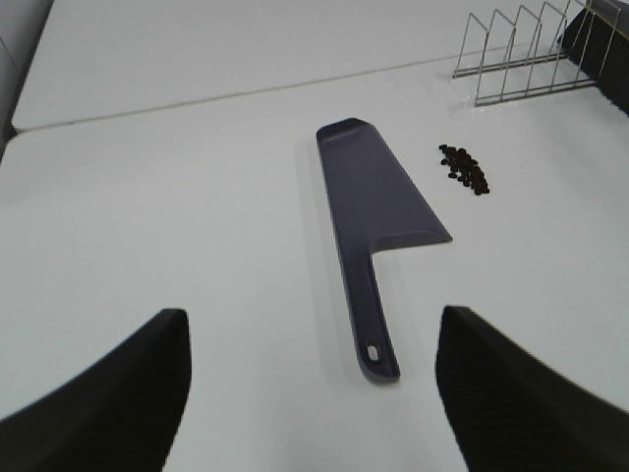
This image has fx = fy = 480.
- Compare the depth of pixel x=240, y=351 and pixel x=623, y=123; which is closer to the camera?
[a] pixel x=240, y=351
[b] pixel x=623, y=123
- a
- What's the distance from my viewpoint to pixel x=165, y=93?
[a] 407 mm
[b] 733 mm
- b
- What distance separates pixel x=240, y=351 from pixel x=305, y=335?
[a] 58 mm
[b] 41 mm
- a
